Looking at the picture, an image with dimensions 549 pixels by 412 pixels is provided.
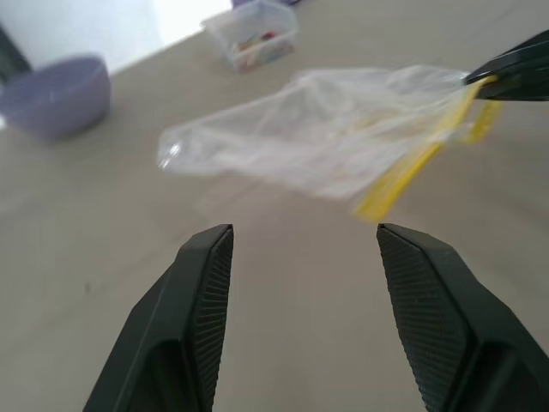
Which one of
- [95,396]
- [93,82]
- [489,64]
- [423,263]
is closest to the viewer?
[95,396]

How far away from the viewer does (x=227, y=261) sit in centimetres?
9.0

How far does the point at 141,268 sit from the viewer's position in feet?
0.789

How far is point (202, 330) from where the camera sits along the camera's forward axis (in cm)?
6.4

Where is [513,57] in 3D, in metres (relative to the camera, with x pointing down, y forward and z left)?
(-0.088, 0.196, -0.139)

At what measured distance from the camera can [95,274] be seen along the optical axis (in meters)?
0.250

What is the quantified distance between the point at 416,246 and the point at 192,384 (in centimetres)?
5.6

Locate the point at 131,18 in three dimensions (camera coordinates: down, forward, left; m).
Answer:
(-0.421, 0.750, 0.320)

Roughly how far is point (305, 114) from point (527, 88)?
0.536 ft

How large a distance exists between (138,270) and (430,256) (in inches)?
8.41

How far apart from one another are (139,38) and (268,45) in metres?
0.477

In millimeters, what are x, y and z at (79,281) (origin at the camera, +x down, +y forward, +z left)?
(55, 248, 144)

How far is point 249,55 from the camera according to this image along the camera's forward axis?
1.458ft

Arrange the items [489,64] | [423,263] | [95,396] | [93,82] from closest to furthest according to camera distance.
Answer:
[95,396]
[423,263]
[489,64]
[93,82]

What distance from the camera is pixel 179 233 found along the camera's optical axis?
256 millimetres

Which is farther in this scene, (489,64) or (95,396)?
(489,64)

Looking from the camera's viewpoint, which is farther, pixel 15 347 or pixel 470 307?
pixel 15 347

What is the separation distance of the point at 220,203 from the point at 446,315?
21.5cm

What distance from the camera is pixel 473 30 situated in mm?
353

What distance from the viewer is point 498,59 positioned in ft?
0.671

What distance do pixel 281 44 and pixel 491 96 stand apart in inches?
12.24

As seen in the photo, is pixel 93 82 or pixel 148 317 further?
pixel 93 82

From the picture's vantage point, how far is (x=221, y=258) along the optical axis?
0.082 m
